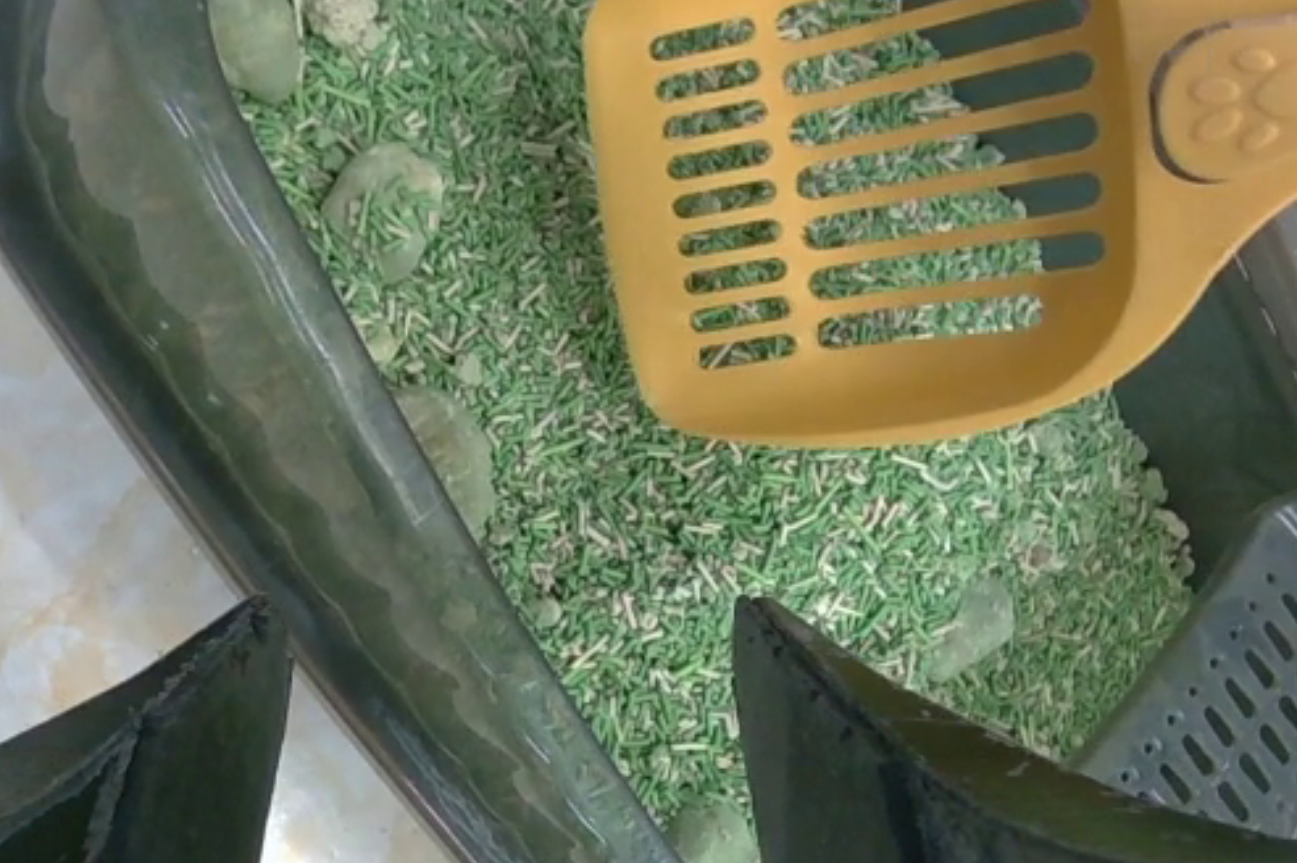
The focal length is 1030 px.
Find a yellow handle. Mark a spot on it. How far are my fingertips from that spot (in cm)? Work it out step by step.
Where the fingertips would meet: at (511, 626), depth ≈ 14.9 cm
Yellow handle: at (1248, 85), depth ≈ 14.6 cm
Ahead = object depth − fingertip depth = 14.6 − 14.9 = -0.3 cm
Right of the fingertips ≈ 10.6 cm
Down from the fingertips ≈ -7.8 cm
Distance = √(ahead² + right² + down²) = √((-0.3)² + 10.6² + (-7.8)²) = 13.2 cm
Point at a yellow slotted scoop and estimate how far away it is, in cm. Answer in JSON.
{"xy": [1156, 124], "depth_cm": 15.6}
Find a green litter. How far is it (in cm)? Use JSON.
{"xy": [630, 530], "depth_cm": 24.9}
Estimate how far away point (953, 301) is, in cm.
20.0
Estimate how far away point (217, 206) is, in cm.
14.4
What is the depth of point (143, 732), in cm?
9.5
